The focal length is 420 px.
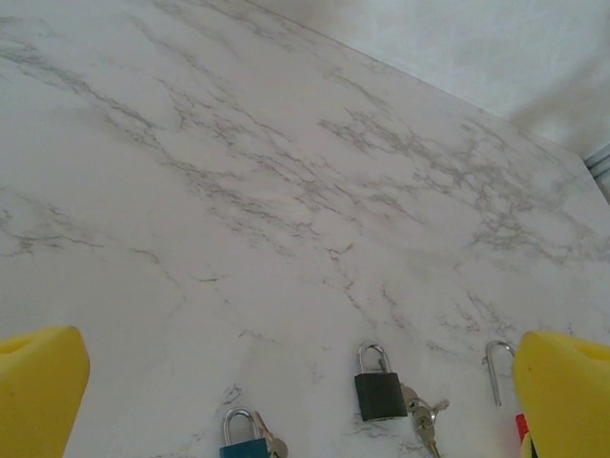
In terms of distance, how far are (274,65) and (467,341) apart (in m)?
0.32

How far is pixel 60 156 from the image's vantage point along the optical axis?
264 mm

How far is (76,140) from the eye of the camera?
0.28 meters

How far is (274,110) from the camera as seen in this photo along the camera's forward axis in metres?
0.40

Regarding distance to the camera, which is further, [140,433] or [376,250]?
[376,250]

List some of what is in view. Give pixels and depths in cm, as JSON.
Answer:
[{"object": "black padlock", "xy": [381, 390], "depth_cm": 27.5}, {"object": "white marble bench", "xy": [223, 179], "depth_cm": 32.1}]

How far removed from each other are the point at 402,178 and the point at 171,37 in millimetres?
262

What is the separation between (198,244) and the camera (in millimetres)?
281

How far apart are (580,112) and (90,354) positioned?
751mm

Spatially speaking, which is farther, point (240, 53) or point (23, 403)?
point (240, 53)

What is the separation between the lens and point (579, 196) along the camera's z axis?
65.3 cm

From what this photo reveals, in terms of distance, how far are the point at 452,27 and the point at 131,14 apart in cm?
38.1

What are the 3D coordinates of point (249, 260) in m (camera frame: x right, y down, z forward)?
(-0.039, 0.022, 0.294)

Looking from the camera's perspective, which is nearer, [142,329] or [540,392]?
[540,392]

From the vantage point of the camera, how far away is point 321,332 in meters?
0.29

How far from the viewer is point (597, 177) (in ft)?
2.50

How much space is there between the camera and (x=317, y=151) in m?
0.39

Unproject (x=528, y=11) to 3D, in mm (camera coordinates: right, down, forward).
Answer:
(274, -267, 515)
